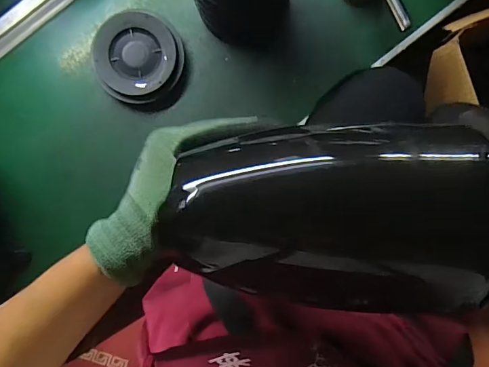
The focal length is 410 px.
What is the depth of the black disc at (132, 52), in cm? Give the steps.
Edges: (138, 10), (138, 107)
True size ~ 13.1 cm
Size in pixels = 107 - 10 = 97 px
Depth = focal length * true size / size in pixels = 410 * 13.1 / 97 = 55.4 cm
